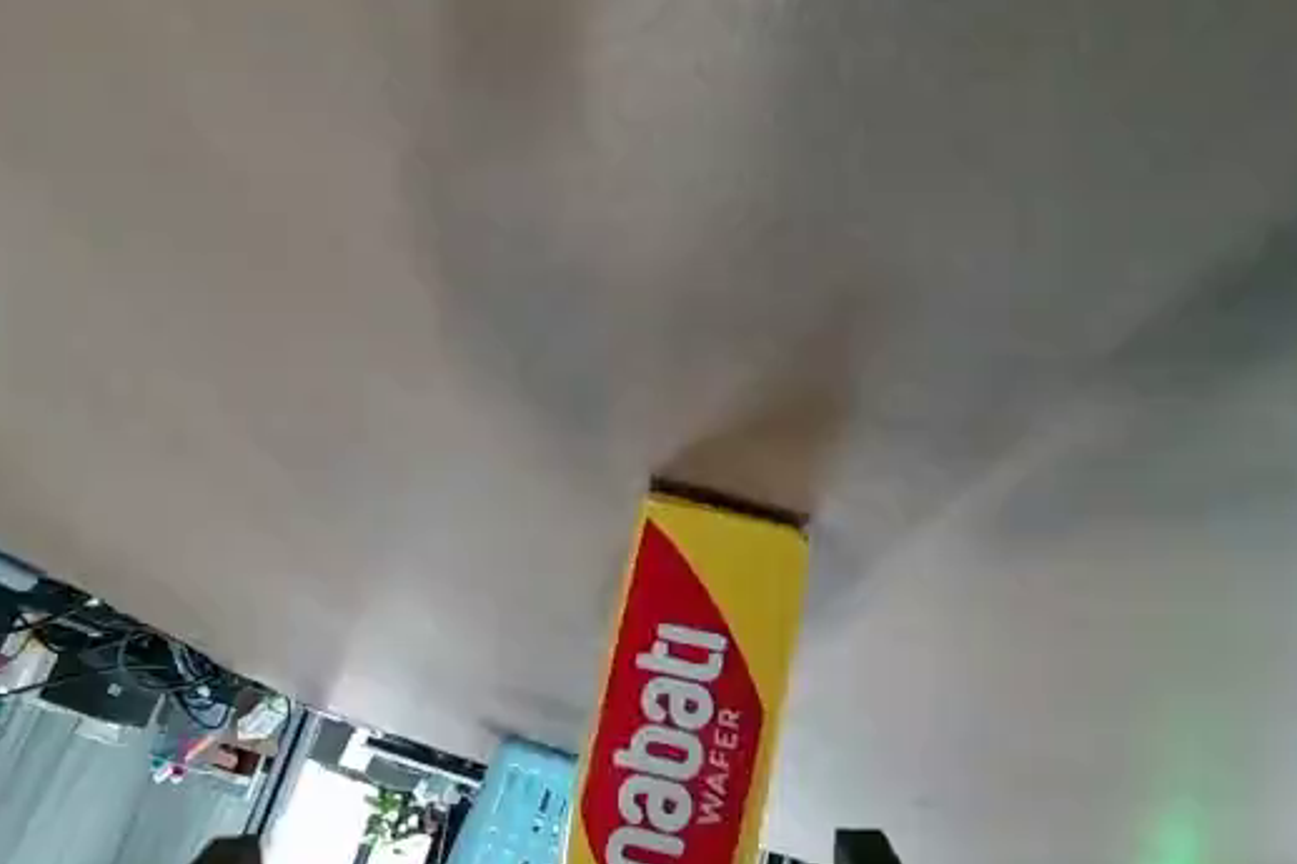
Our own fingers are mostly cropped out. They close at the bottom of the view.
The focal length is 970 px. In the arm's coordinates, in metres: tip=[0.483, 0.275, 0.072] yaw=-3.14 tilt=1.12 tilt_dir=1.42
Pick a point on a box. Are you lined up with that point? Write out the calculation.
Box: at (684, 745)
Going straight down, the gripper lands at: (685, 439)
Error right in the picture ≈ 0.016 m
Error up in the picture ≈ -0.021 m
Picture right, in the arm's axes = (cos(yaw), sin(yaw)) = (cos(-3.14), sin(-3.14)) = (-1.000, -0.002)
Picture up, in the arm's axes = (-sin(yaw), cos(yaw)) = (0.002, -1.000)
Move = error right · picture right + error up · picture up = 0.016 · (-1.000, -0.002) + (-0.021) · (0.002, -1.000) = (-0.016, 0.021) m
New position = tip + move = (0.483, 0.275) + (-0.016, 0.021) = (0.467, 0.296) m
Length of the move = √((-0.016)² + 0.021²) = 0.026 m
Lined up (within 0.02 m)? 0.026 ≥ 0.02, so no
